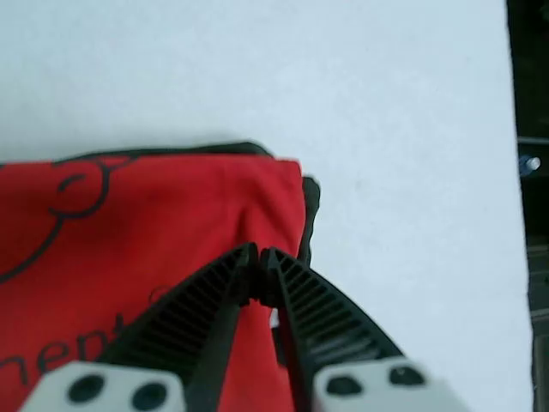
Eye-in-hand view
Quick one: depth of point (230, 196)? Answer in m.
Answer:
Roughly 0.195 m.
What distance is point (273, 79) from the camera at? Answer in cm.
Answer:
Roughly 24.5 cm.
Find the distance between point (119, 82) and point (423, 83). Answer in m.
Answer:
Roughly 0.214 m.
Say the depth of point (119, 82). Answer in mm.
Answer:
Roughly 208 mm.
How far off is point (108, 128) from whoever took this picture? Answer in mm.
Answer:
Roughly 203 mm.
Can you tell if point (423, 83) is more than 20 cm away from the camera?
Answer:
Yes.
